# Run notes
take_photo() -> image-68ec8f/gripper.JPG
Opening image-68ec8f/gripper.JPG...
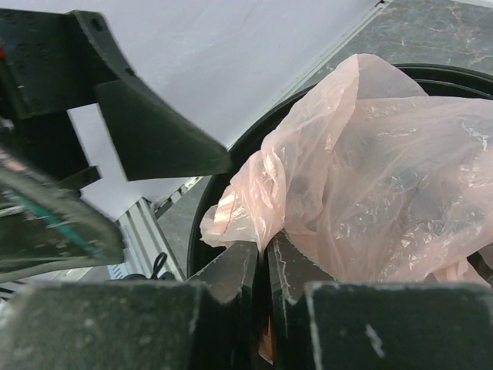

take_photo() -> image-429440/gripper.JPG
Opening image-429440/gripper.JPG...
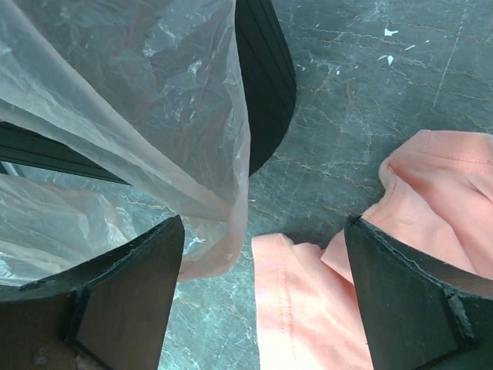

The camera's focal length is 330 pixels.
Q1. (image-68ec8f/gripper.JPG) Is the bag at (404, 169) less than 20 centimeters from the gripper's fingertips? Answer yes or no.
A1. Yes.

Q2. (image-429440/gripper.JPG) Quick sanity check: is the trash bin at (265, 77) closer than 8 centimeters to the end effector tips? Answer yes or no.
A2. No.

